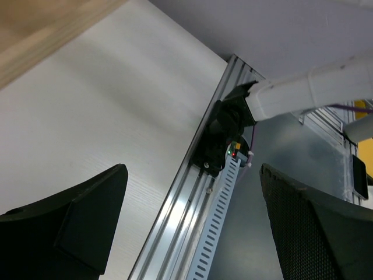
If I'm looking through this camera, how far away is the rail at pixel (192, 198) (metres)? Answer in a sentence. The rail at pixel (192, 198) sits 0.446 metres from the camera.
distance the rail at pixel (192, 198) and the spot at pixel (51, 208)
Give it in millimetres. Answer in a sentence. The segment joining the rail at pixel (192, 198) and the spot at pixel (51, 208) has a length of 383 millimetres.
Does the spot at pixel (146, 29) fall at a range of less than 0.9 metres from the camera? yes
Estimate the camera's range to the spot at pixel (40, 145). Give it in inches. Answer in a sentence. Looking through the camera, the spot at pixel (40, 145) is about 14.0 inches away.
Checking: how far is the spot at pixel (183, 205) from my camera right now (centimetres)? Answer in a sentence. In this image, the depth of the spot at pixel (183, 205) is roughly 43.1 centimetres.
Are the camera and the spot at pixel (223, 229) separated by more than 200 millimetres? yes
